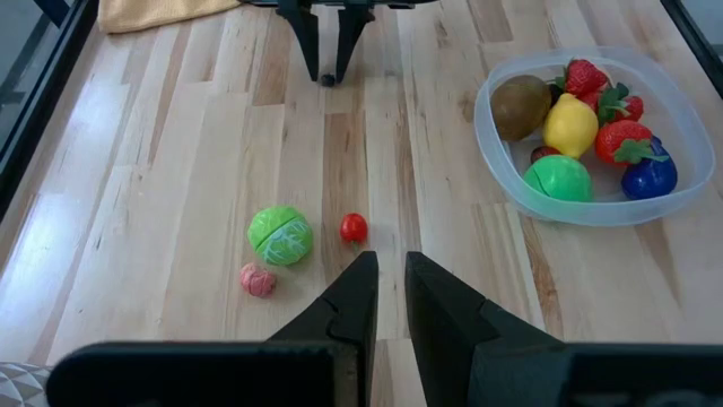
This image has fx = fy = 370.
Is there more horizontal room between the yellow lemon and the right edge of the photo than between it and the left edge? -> no
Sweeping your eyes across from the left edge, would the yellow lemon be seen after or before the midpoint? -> after
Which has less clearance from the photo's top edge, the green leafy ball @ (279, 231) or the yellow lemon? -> the yellow lemon
